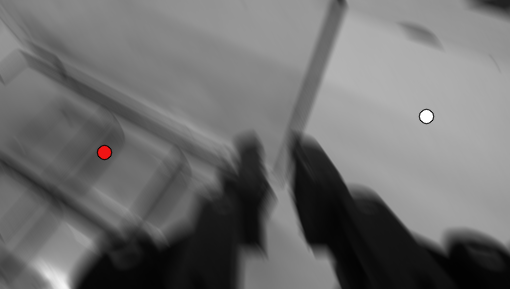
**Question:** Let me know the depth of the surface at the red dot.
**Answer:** It's roughly 18.5 centimetres from the lens.

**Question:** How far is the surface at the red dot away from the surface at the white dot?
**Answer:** ~23.9 centimetres

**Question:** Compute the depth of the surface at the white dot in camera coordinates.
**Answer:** The depth is 19.8 centimetres.

